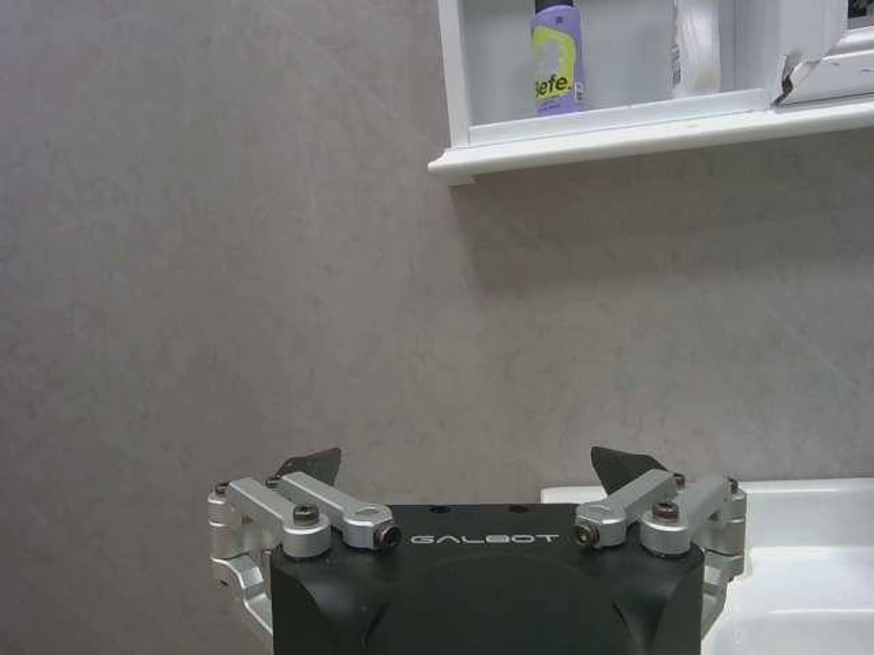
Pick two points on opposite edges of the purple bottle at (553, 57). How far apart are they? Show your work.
Real size ≈ 4.4 cm
Opposite edges: (533, 58), (583, 56)
Size in pixels = √((583 - 533)² + (58 - 56)²) = 50 px
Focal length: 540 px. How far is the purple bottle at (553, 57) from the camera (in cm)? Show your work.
Depth = focal length × real size / size in pixels = 540 × 4.4 / 50 = 47.5 cm
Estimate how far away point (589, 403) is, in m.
0.62
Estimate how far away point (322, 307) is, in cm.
65.1
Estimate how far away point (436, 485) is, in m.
0.67
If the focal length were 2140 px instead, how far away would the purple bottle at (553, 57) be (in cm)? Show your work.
Depth = focal length × real size / size in pixels = 2140 × 4.4 / 50 = 188.3 cm
